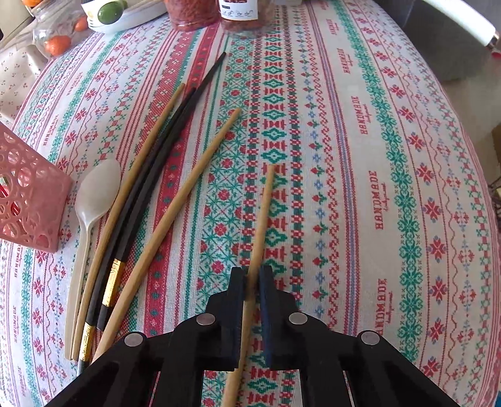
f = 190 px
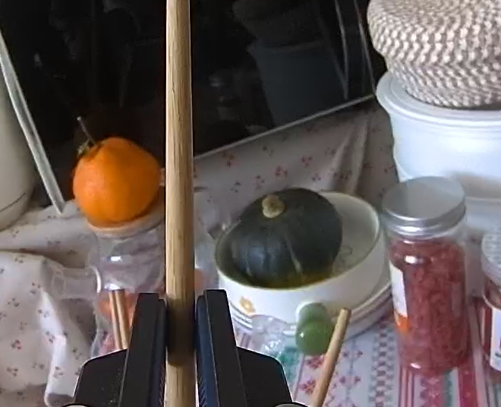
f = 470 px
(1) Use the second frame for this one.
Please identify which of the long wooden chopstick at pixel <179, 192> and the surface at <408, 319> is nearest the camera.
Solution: the long wooden chopstick at pixel <179, 192>
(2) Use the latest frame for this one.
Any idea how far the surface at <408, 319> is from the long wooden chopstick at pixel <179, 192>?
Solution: 309 mm
